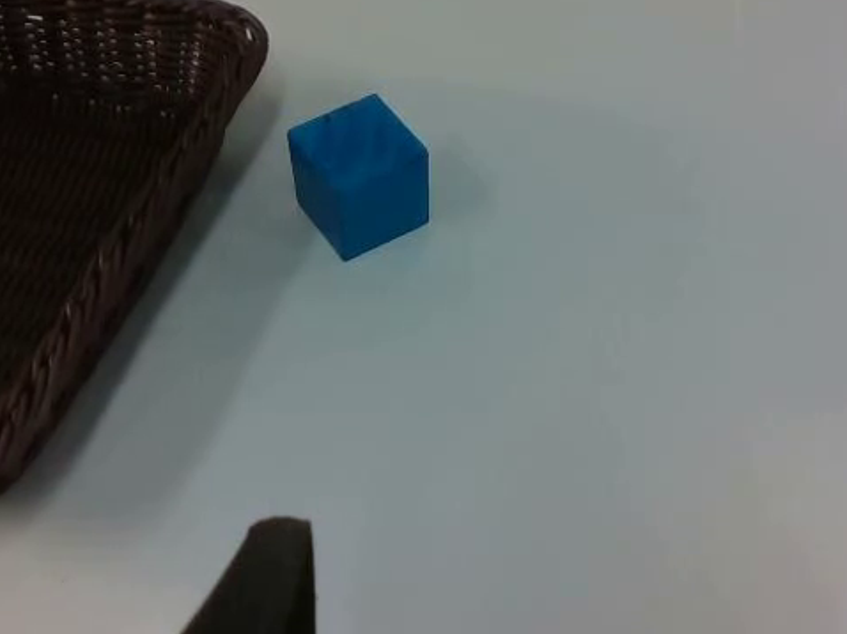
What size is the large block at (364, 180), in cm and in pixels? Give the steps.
True size ≈ 6.7 cm
Edges: (332, 110), (391, 239)
Apparent size = sqrt((391 - 332)^2 + (239 - 110)^2) = 142 px
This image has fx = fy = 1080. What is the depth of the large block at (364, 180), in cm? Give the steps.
Distance = focal length * true size / apparent size = 1080 * 6.7 / 142 = 51.0 cm
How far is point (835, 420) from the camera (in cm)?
44.1
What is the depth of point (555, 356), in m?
0.469
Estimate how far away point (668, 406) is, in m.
0.450
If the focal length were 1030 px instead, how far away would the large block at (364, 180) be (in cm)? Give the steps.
Distance = focal length * true size / apparent size = 1030 * 6.7 / 142 = 48.6 cm
